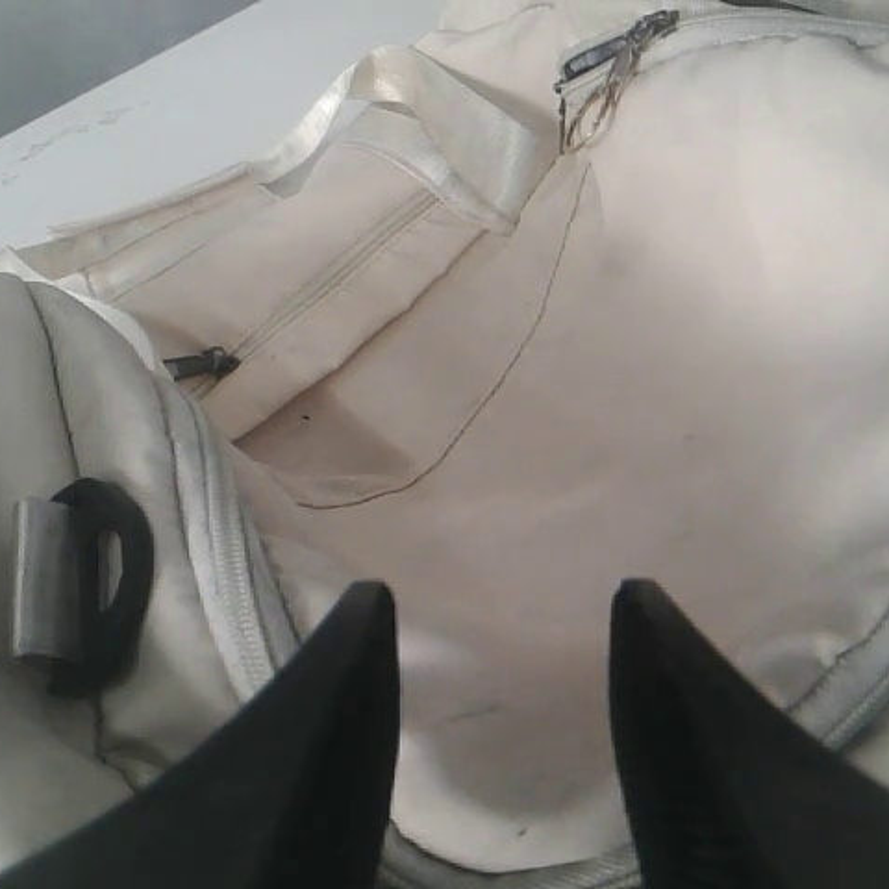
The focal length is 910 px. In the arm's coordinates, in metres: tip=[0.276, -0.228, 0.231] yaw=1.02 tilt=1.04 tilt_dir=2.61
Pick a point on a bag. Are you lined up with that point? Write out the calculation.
Bag: at (710, 319)
Going straight down, the gripper lands at: (503, 788)
Error right in the picture ≈ 0.079 m
Error up in the picture ≈ 0.191 m
Picture right, in the arm's axes = (cos(yaw), sin(yaw)) = (cos(1.02), sin(1.02)) = (0.523, 0.852)
Picture up, in the arm's axes = (-sin(yaw), cos(yaw)) = (-0.852, 0.523)
Move = error right × picture right + error up × picture up = 0.079 × (0.523, 0.852) + 0.191 × (-0.852, 0.523) = (-0.121, 0.167) m
Target = tip + move = (0.276, -0.228) + (-0.121, 0.167) = (0.155, -0.061) m
Length of the move = √((-0.121)² + 0.167²) = 0.206 m
Lined up (within 0.02 m)? 0.206 ≥ 0.02, so no
